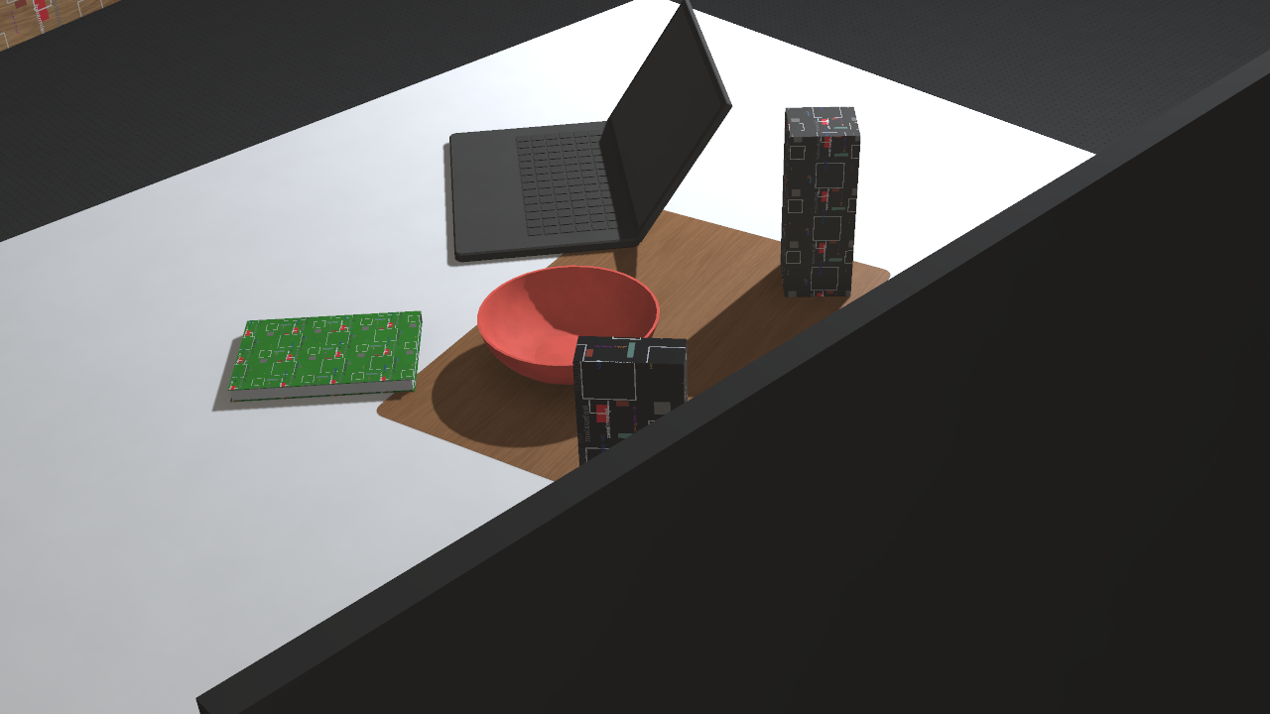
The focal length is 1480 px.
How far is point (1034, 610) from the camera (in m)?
1.18
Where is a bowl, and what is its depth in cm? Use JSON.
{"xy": [562, 314], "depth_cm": 159.2}
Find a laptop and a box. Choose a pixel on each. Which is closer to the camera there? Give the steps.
Laptop: pixel (590, 162), depth: about 188.3 cm
Box: pixel (819, 200), depth: about 156.2 cm
Depths: 156.2 < 188.3
Closer to the camera: box
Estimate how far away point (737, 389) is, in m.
0.78
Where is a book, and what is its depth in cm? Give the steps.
Pixel: (327, 356)
Edges: (235, 361), (419, 350)
Apparent span = sqrt((419 - 235)^2 + (361 - 350)^2) = 184 px
Actual span: about 19.0 cm
Distance = focal length * actual span / apparent span = 1480 * 19.0 / 184 = 152.8 cm
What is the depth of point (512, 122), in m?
2.01
